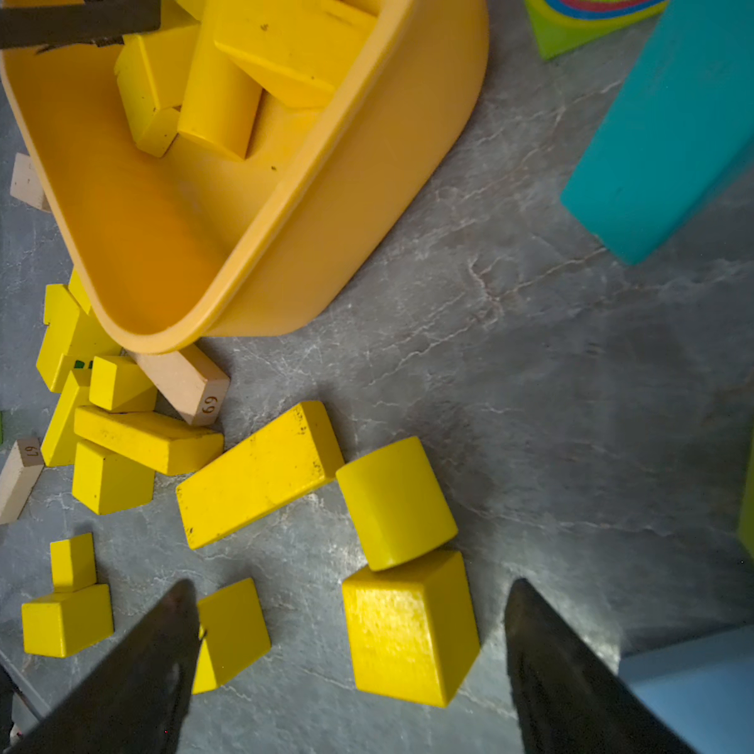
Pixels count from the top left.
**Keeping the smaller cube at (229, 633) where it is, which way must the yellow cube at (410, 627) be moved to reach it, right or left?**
left

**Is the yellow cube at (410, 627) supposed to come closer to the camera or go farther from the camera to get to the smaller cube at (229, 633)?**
farther

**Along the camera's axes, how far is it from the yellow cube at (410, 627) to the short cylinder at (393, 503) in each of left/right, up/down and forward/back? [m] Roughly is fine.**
left: 0.00; up: 0.03; forward: 0.01

